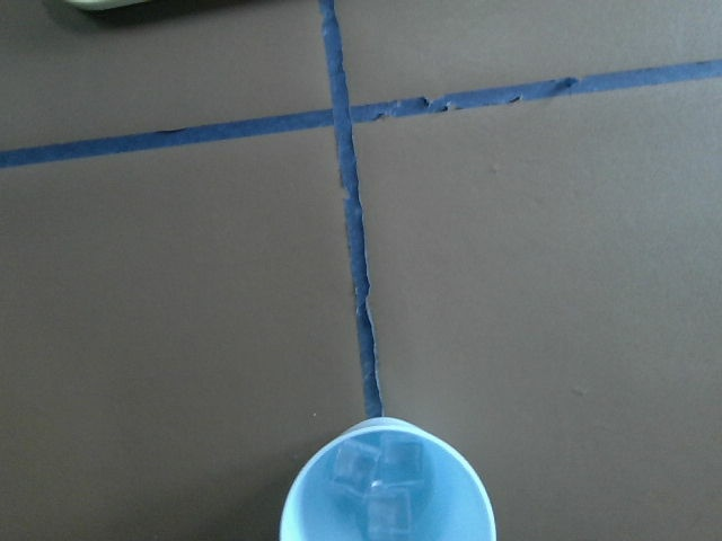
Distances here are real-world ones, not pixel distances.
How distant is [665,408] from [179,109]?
31.7 centimetres

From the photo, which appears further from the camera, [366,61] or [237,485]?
[366,61]

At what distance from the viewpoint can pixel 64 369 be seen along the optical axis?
0.287m

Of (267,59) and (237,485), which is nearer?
(237,485)

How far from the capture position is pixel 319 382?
0.935 feet

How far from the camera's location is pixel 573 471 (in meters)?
0.279

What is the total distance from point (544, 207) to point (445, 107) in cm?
8.0

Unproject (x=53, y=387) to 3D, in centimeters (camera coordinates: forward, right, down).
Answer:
(28.6, -17.0, 6.5)

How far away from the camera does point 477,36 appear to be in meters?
0.303

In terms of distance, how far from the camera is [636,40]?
0.989ft

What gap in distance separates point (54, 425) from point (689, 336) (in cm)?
35.1

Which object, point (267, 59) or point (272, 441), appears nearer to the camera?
point (272, 441)

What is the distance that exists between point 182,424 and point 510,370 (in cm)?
18.1

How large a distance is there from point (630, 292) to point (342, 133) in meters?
0.183

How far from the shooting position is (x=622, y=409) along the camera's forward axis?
0.923 ft

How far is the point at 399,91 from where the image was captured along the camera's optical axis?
300 millimetres

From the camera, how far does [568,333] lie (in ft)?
0.938

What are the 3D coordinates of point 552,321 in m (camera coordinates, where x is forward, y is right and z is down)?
(0.287, 0.104, 0.029)

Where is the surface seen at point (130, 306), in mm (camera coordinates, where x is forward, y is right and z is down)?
(290, -129, 21)

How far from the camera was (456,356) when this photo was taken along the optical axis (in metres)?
0.285

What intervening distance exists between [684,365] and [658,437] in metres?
0.042
